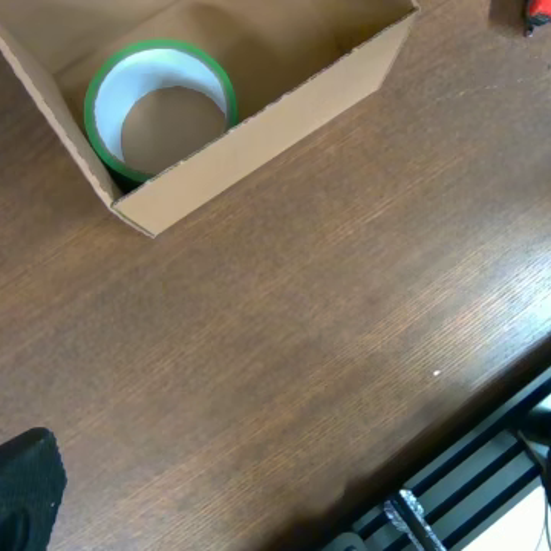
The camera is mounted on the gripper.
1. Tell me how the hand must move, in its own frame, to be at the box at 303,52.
left 0.5 centimeters, up 6.0 centimeters and forward 31.9 centimeters
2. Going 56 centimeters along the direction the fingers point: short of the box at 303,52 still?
no
